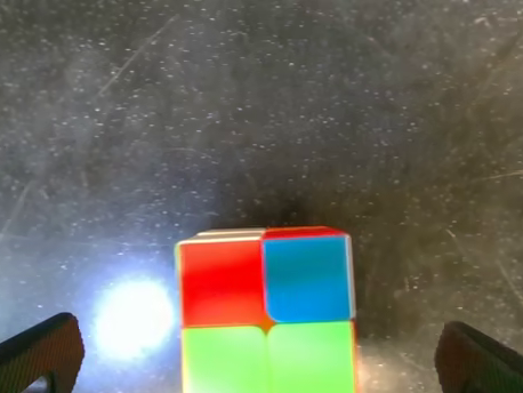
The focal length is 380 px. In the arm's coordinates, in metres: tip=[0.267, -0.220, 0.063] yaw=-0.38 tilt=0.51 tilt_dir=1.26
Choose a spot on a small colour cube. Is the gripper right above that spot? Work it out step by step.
Small colour cube: pixel (267, 317)
Where the gripper would land: (261, 317)
Offset right in the image ≈ 0.002 m
Offset up in the image ≈ 0.000 m
Image right, in the arm's axes = (cos(yaw), sin(yaw)) = (cos(-0.38), sin(-0.38)) = (0.929, -0.371)
Image up, in the arm's axes = (-sin(yaw), cos(yaw)) = (0.371, 0.929)
Move = offset right * image right + offset up * image up = 0.002 * (0.929, -0.371) + 0.000 * (0.371, 0.929) = (0.002, -0.001) m
Goal = tip + move = (0.267, -0.220) + (0.002, -0.001) = (0.269, -0.221) m
Length of the move = sqrt(0.002^2 + (-0.001)^2) = 0.002 m
Lined up (within 0.02 m)? 0.002 < 0.02, so yes
